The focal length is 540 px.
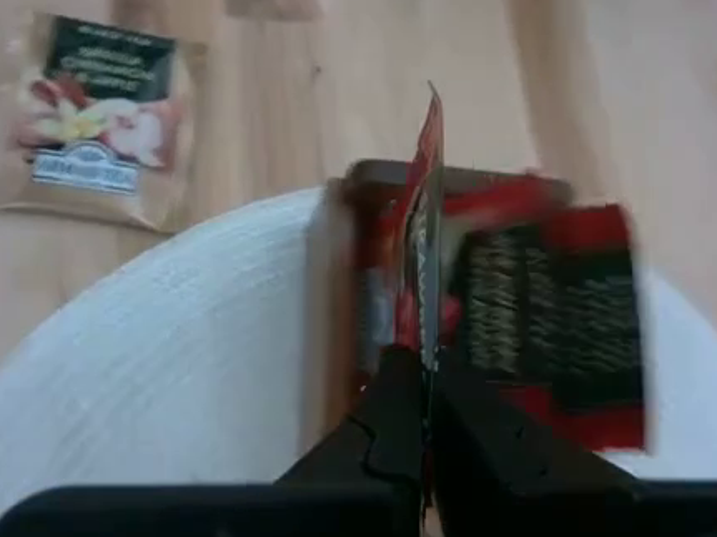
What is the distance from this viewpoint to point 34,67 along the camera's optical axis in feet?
0.640

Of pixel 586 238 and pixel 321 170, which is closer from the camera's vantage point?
pixel 586 238

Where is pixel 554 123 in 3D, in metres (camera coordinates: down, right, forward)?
(-0.066, 0.089, 0.245)

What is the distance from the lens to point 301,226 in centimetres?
20.2

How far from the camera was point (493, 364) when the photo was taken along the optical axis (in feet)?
0.446

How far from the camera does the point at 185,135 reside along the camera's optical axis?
0.666 ft

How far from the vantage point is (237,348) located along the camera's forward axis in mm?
184

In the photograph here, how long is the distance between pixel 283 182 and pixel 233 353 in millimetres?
68

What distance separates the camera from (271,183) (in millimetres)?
207

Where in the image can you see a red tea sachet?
(425, 223)

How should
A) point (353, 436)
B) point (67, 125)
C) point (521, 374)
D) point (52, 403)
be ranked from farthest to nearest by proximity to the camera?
1. point (67, 125)
2. point (52, 403)
3. point (521, 374)
4. point (353, 436)

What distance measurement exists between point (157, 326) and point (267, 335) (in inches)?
1.42

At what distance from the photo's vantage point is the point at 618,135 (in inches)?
9.91

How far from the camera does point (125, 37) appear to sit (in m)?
0.205

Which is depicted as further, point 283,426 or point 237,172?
point 237,172

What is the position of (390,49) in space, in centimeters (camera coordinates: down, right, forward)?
(-9.4, 1.4, 23.3)

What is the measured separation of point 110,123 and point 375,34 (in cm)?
11.4

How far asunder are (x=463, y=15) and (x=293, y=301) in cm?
15.4
